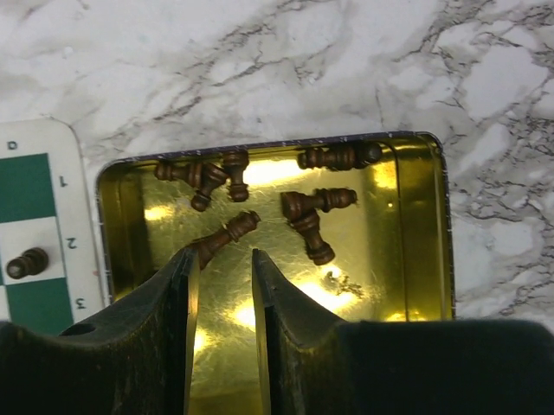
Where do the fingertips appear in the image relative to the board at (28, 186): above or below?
In the image, the fingertips are below the board at (28, 186).
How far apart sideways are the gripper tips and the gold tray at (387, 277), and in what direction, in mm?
Looks like 100 millimeters right.
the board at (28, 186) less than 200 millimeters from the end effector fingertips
yes
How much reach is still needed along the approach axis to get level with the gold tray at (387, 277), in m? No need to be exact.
0.04 meters or so.
